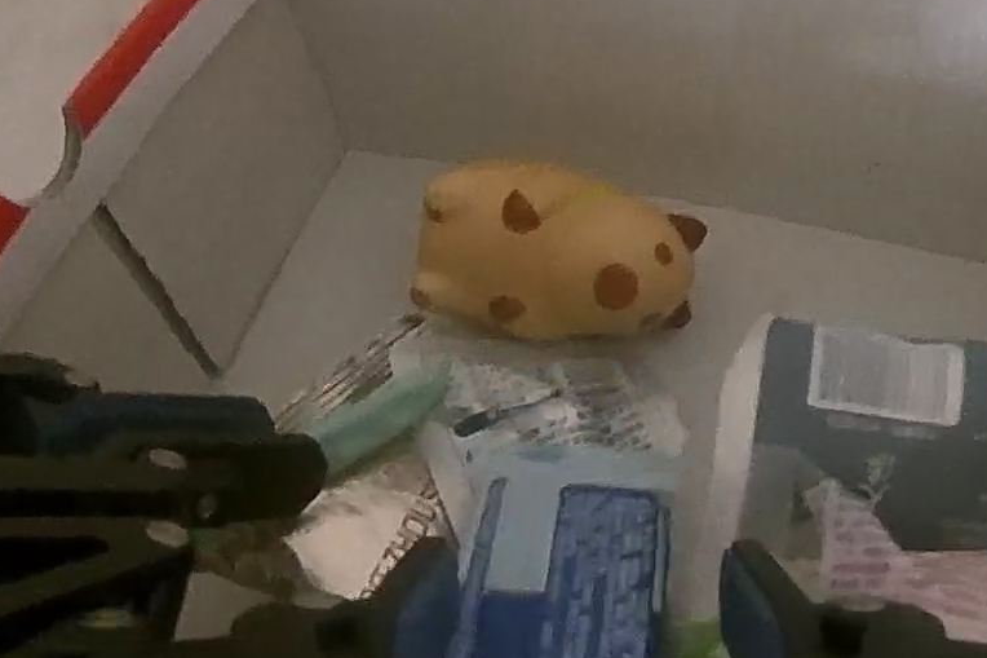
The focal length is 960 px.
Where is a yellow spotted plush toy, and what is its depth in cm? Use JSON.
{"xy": [522, 250], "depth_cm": 24.7}
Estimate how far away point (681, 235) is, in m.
0.26
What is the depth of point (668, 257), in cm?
25.0
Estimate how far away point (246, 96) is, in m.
0.27
